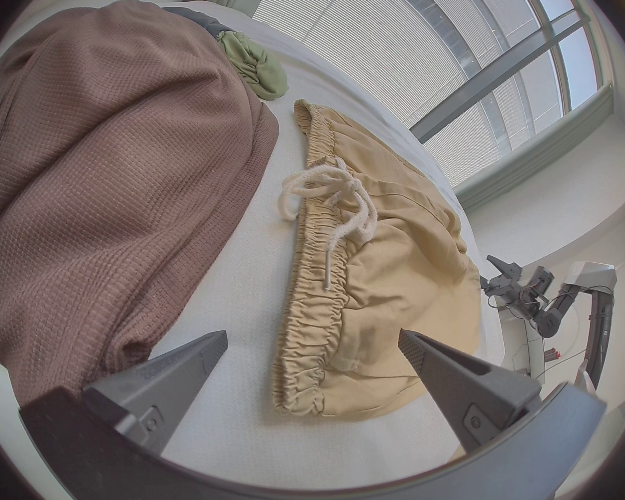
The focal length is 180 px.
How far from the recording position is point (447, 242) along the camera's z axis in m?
0.189

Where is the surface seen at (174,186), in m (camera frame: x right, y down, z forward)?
(-0.072, -0.033, 0.078)

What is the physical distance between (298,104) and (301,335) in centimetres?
26.2

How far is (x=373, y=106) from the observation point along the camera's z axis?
1.719 ft

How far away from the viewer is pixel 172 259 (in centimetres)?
7.1

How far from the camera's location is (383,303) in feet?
0.393

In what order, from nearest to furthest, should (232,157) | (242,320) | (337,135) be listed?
(242,320), (232,157), (337,135)

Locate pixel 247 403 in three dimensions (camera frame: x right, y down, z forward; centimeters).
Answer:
(-3.3, 7.9, 7.5)

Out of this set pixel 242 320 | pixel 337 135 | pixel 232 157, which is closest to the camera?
pixel 242 320

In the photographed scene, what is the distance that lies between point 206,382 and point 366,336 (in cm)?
9.3

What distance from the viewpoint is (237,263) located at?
0.103 metres

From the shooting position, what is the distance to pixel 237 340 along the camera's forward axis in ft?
0.282

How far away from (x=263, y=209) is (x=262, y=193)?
0.015 m

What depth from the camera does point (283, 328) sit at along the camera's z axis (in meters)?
0.093

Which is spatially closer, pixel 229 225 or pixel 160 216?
pixel 160 216

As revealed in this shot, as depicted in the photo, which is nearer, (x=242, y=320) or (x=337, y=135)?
(x=242, y=320)

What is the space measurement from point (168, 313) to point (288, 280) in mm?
71

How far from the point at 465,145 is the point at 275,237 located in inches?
72.72

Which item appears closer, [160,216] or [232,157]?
[160,216]

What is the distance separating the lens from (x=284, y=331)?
0.300 feet

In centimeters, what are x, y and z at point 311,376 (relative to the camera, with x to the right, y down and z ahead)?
(0.0, 6.4, 8.2)

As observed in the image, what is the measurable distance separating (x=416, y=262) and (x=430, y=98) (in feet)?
5.010

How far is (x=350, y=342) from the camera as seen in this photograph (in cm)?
9.9
